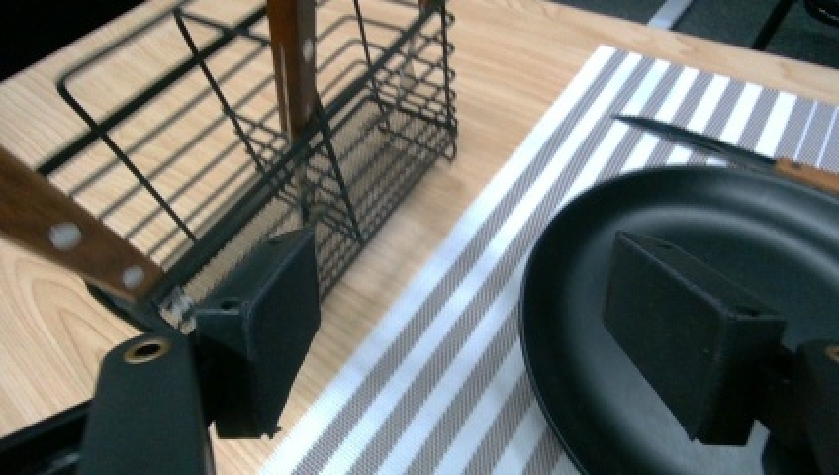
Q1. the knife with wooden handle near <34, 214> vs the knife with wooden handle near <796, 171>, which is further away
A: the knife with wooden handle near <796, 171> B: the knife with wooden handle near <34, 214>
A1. A

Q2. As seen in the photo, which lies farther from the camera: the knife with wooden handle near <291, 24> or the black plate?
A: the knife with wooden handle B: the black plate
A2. B

